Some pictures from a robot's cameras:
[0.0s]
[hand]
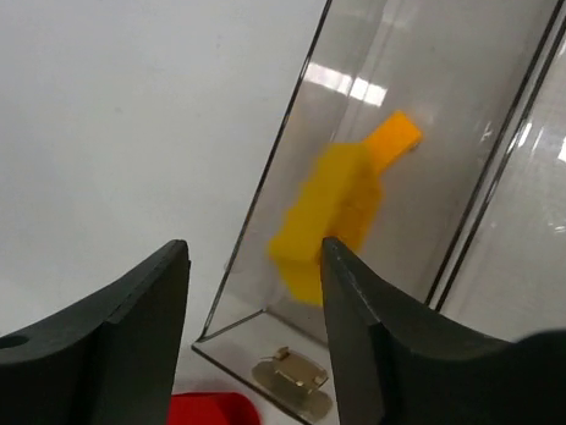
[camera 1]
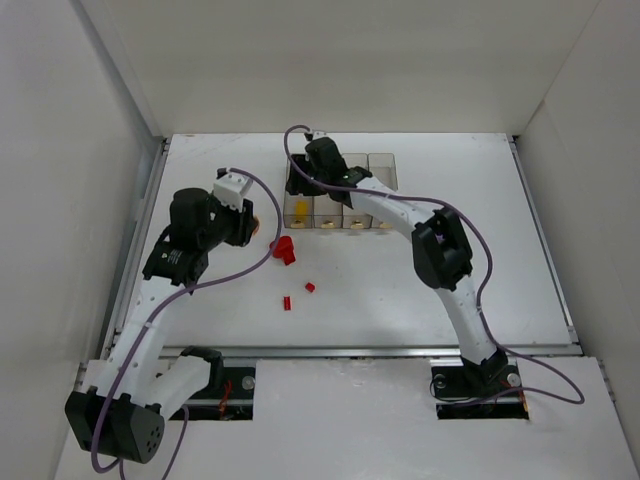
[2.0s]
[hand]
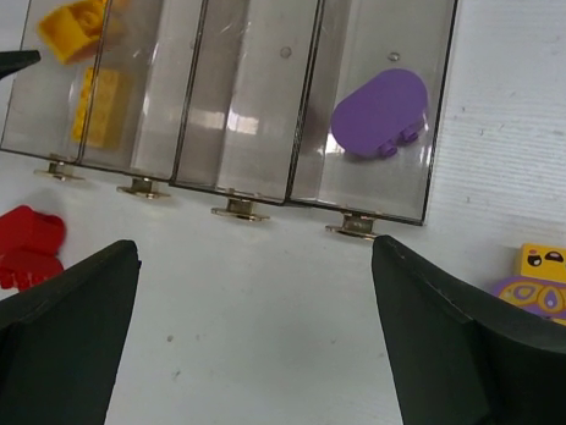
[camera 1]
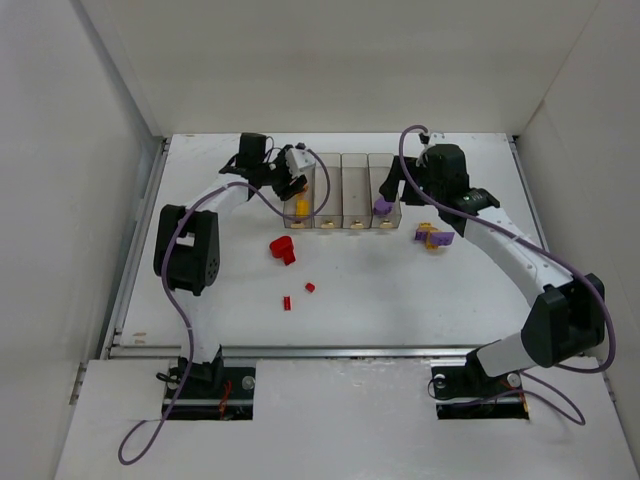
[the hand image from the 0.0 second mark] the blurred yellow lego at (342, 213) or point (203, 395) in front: the blurred yellow lego at (342, 213)
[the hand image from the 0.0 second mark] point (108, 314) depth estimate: 8.8 centimetres
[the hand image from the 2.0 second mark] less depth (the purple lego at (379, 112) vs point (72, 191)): the purple lego at (379, 112)
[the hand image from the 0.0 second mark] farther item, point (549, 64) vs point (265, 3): point (265, 3)
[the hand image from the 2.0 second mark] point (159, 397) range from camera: 38.0 centimetres
